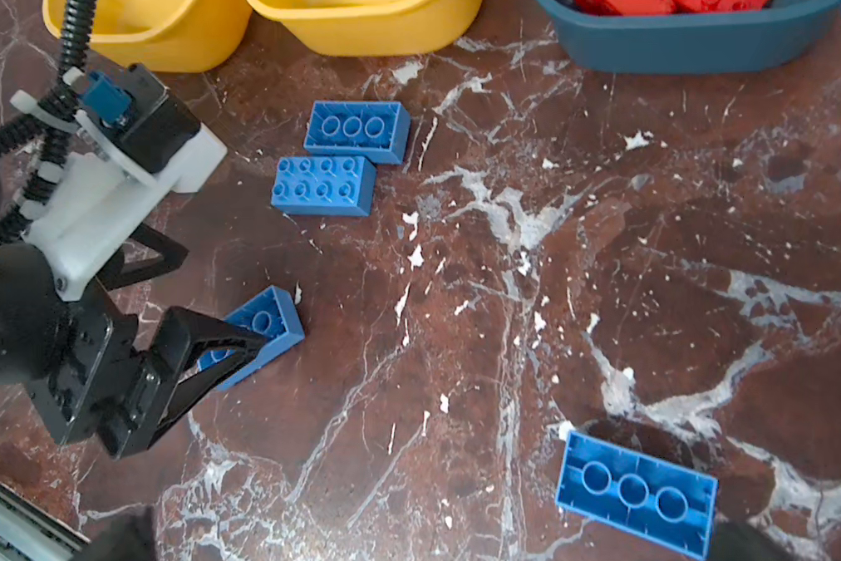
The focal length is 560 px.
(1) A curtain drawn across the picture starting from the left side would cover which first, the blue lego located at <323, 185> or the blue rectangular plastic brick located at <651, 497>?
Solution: The blue lego.
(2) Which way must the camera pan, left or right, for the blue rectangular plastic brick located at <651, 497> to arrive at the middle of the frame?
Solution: Right.
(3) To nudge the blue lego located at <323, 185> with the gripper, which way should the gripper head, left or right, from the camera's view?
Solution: Left.
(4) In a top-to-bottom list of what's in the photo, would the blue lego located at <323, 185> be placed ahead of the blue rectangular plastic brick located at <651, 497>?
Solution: Yes.
